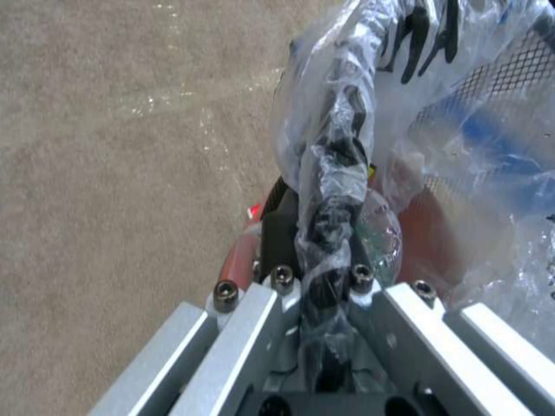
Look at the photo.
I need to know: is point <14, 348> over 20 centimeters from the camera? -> Yes.
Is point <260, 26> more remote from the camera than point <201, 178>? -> Yes.
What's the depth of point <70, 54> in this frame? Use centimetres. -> 50.0
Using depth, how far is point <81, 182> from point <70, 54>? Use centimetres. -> 19.4
